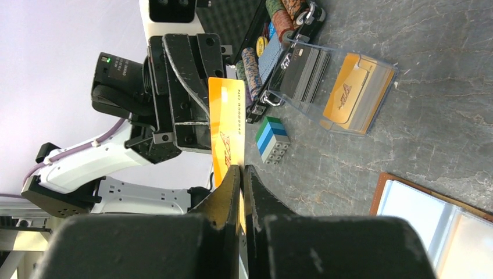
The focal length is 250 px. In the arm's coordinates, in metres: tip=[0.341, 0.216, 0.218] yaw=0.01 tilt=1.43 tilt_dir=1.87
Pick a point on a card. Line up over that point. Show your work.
Card: pixel (225, 125)
Where the gripper would land: (445, 192)
Gap right in the picture ~ 0.012 m, after correcting for the viewing angle (in raw pixels, the point is left of the landing spot)
Gap up in the picture ~ 0.021 m
Picture right, in the arm's axes = (cos(yaw), sin(yaw)) = (cos(0.01), sin(0.01)) = (1.000, 0.010)
Picture up, in the arm's axes = (-sin(yaw), cos(yaw)) = (-0.010, 1.000)
Move = gap right * picture right + gap up * picture up = 0.012 * (1.000, 0.010) + 0.021 * (-0.010, 1.000) = (0.012, 0.021) m
Target = tip + move = (0.341, 0.216) + (0.012, 0.021) = (0.353, 0.237) m
Distance to move = sqrt(0.012**2 + 0.021**2) = 0.024 m
Lined up already (within 0.02 m)? 0.024 >= 0.02, so no
